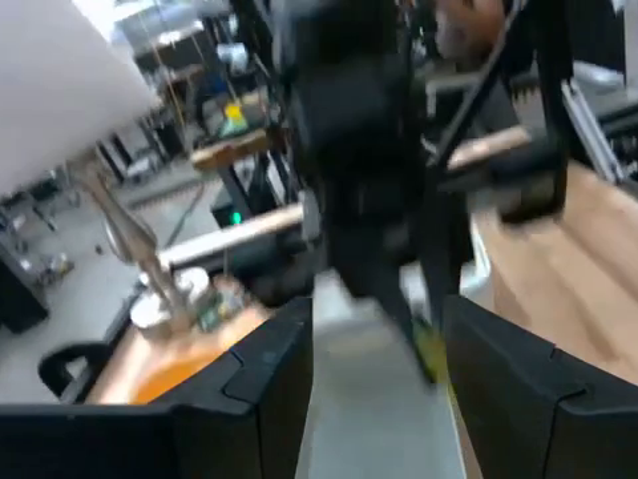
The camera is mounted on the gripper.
[request] Using depth, how far is the point at (239, 145) from the point at (153, 248)? Round it.
[reply] ~44 inches.
[request] the camera and the point at (382, 232) more than 20 inches apart? (Y/N)
[reply] N.
[request] Which is nearer to us in this shot, the point at (616, 194) or the point at (484, 386)?
[reply] The point at (484, 386).
[request] Find which of the point at (561, 133) and the point at (262, 366) lies farther from the camera.
[reply] The point at (561, 133).
[request] How far is the point at (262, 366) from the point at (561, 133)? Round it.
[reply] ~26 inches.
[request] Work out how far the point at (153, 248) is from the camera's viewpoint. Round it.
[reply] ~25 inches.
